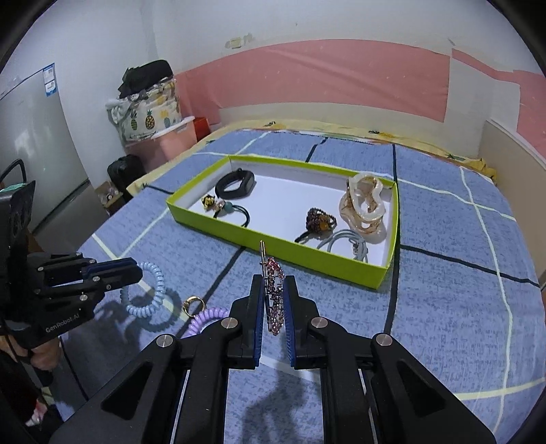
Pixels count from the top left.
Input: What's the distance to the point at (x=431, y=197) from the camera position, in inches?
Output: Around 10.2 inches
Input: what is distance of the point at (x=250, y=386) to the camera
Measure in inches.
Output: Around 4.9 inches
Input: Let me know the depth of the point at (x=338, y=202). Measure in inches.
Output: Around 10.5 inches
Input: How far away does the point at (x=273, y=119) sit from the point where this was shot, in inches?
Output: Around 56.6 inches
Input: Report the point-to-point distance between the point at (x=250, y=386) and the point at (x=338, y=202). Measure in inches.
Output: Around 9.2 inches
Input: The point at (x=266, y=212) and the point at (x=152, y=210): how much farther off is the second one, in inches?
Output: Around 1.8 inches
